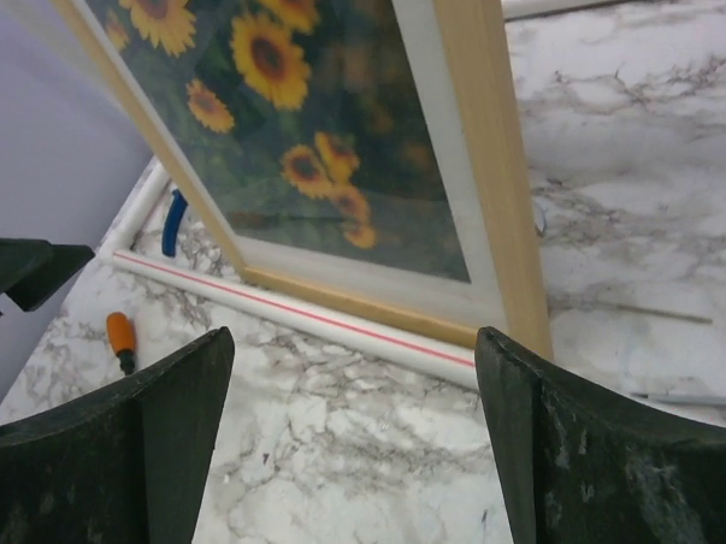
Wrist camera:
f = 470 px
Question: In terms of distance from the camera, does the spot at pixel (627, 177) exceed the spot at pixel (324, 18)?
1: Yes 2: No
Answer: 1

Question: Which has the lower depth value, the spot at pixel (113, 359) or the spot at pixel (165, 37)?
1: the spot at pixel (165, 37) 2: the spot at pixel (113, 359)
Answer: 1

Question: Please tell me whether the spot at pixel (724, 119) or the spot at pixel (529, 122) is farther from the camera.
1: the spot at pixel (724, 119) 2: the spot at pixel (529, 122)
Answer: 2

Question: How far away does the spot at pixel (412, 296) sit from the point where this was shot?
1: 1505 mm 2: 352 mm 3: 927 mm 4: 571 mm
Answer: 2

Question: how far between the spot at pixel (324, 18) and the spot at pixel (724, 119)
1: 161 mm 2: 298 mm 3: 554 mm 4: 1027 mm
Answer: 2

